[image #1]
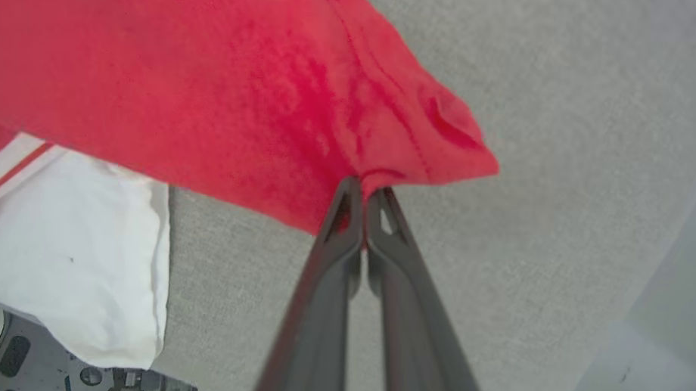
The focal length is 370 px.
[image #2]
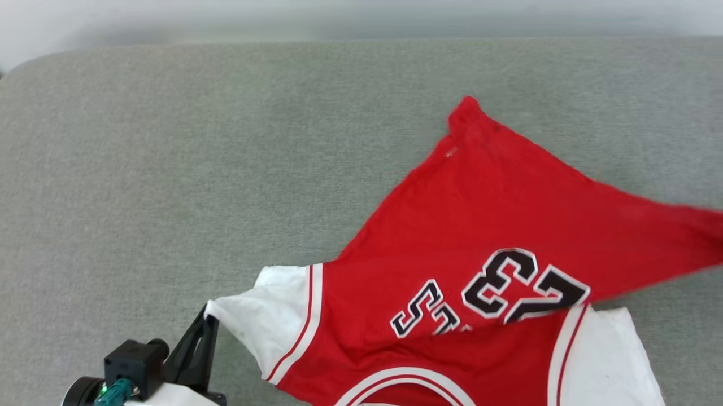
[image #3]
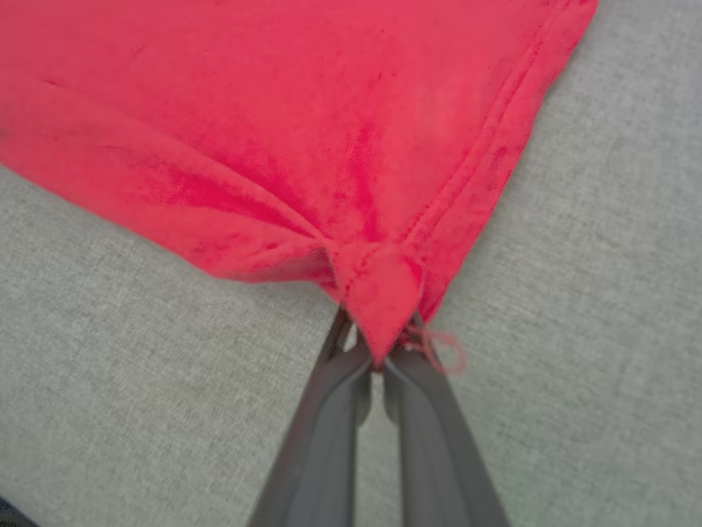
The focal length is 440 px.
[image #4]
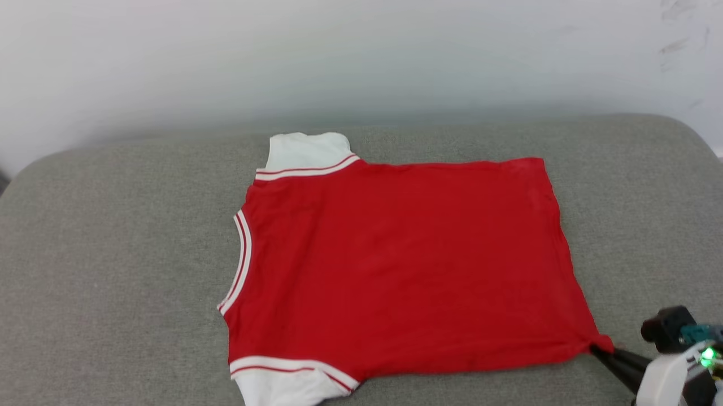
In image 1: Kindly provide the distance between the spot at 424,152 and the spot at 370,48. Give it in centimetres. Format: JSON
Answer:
{"result_cm": 5.6}
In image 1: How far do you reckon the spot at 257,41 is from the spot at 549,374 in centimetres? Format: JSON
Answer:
{"result_cm": 28.8}
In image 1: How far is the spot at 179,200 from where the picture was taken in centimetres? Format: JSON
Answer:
{"result_cm": 19.2}
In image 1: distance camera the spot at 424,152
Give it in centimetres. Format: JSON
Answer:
{"result_cm": 16.7}
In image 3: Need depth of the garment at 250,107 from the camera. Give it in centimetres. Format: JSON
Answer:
{"result_cm": 16.2}
